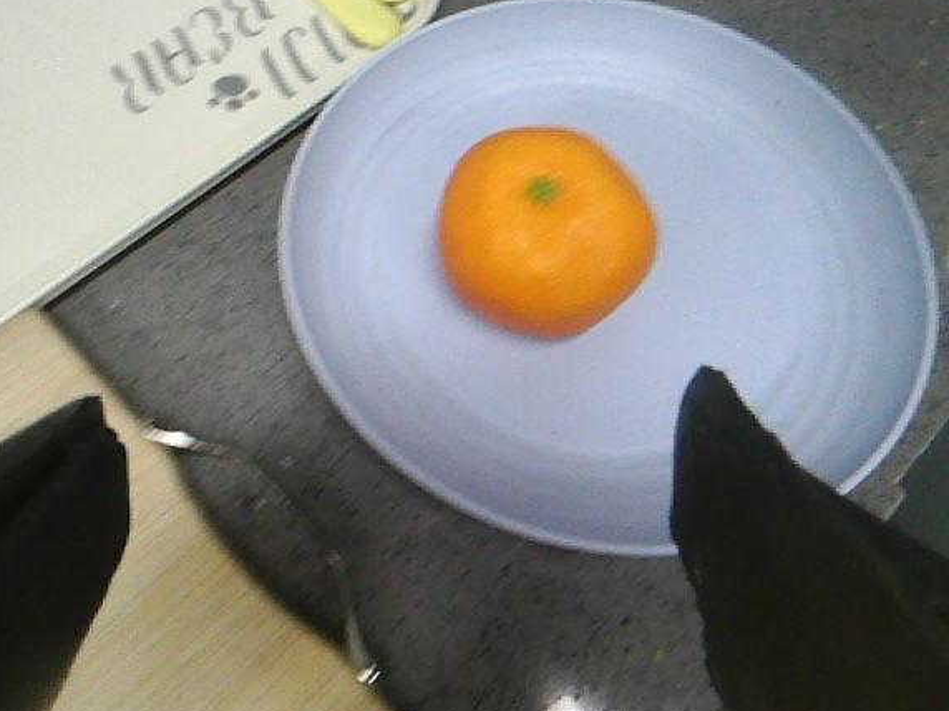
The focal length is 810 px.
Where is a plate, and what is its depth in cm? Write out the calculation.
Position in the image: (788, 282)
Endpoints: (316, 372), (892, 166)
Apparent span = sqrt((892 - 316)^2 + (372 - 166)^2) = 612 px
Real span: about 22.0 cm
Depth = focal length * real span / apparent span = 810 * 22.0 / 612 = 29.1 cm
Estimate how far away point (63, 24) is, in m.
0.366
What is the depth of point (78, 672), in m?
0.237
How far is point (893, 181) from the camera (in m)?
0.294
